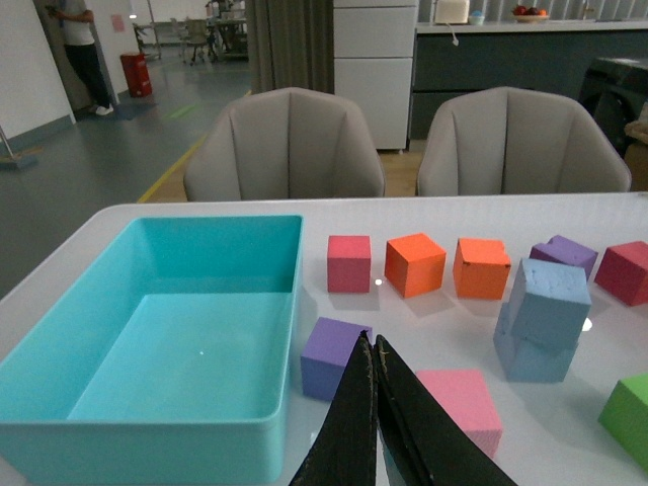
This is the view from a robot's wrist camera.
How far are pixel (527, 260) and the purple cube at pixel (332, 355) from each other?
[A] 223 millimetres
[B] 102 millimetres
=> [A] 223 millimetres
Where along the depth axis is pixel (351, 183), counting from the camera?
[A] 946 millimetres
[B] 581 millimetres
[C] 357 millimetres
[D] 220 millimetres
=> [A] 946 millimetres
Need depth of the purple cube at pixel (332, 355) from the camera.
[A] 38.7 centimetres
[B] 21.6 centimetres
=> [A] 38.7 centimetres
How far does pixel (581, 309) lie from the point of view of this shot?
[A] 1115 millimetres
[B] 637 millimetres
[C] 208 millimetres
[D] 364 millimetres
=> [D] 364 millimetres
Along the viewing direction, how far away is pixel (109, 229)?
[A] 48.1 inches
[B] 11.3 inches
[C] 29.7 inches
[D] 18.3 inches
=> [C] 29.7 inches
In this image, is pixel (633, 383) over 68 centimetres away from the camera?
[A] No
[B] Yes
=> [A] No
